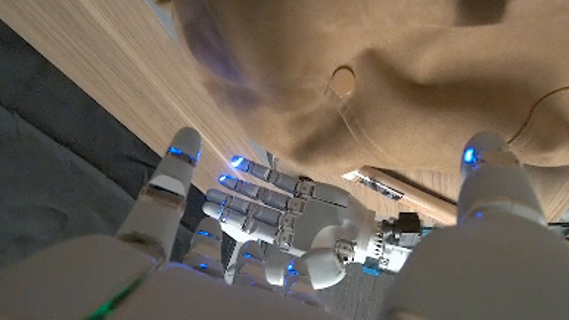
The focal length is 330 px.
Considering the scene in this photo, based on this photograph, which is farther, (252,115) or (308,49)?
(252,115)

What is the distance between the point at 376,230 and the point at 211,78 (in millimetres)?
274

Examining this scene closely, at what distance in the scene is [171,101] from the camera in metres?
0.531

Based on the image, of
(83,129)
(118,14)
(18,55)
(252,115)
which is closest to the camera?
(252,115)

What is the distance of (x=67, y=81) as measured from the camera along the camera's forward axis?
0.652 metres

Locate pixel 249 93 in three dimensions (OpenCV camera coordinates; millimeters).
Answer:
(-20, -37, 217)

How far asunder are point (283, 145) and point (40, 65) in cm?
56.0

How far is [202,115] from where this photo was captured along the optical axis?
0.538 meters

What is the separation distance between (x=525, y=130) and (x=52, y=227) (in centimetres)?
75.5

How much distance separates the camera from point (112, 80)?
1.760 ft

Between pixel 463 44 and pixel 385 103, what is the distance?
0.171ft

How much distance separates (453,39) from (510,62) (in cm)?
3.7

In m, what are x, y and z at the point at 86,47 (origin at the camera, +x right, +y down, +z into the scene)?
(-0.256, -0.131, 0.491)

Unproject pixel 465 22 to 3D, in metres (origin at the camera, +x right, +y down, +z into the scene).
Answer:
(0.076, -0.053, 0.137)

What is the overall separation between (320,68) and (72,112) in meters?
0.608

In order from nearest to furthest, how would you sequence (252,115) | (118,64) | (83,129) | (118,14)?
(252,115), (118,14), (118,64), (83,129)

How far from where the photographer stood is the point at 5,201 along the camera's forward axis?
0.602 meters

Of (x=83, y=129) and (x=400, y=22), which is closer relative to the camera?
(x=400, y=22)

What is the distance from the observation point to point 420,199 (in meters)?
0.435

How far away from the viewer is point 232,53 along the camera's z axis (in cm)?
19.6

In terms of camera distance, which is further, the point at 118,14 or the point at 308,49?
the point at 118,14

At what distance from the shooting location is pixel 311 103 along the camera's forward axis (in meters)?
0.226

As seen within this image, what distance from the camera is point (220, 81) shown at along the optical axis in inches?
8.68
